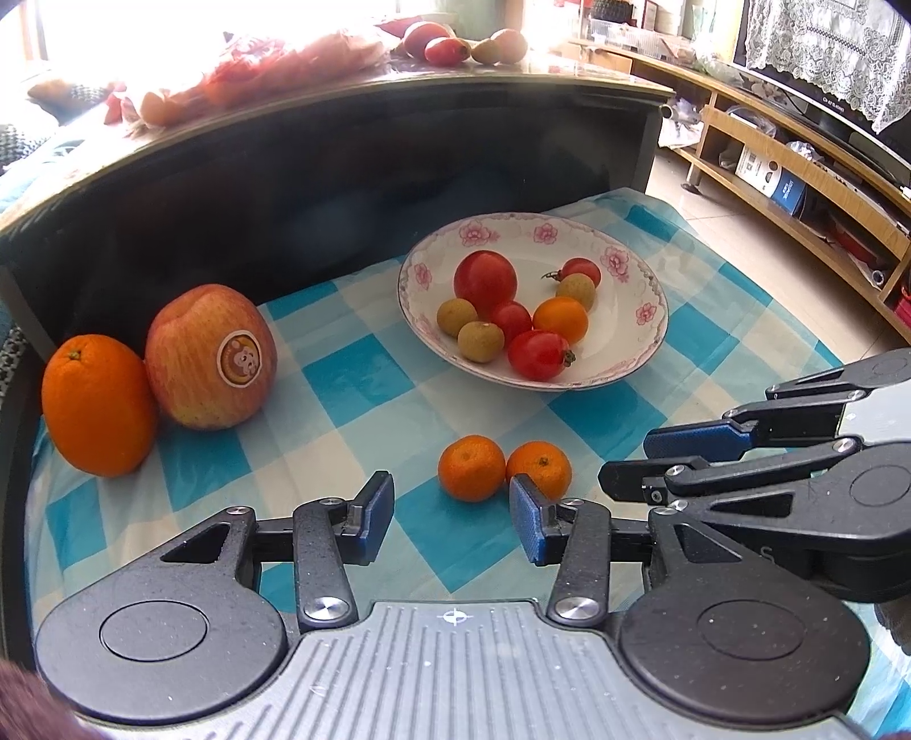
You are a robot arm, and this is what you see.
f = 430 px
Prompt: Would the white flowered plate at pixel (627, 317) be cut away before the middle if you cropped the photo bit by bit from its left side?
Response: No

Prompt: Camera's view: is rightward or leftward the way to push the apple at pixel (210, 345) so it ends up touching the orange at pixel (472, 463)?
Response: Rightward

Prompt: From the camera's view, which side of the orange at pixel (472, 463) faces away from the apple at pixel (210, 345), left or right, so a sideways reach there won't hit the apple at pixel (210, 345)?
Response: Right

Prompt: Suppose the white flowered plate at pixel (627, 317) moved straight down the image without any sideways drift. Would it end up in the right half of the frame?
Response: Yes

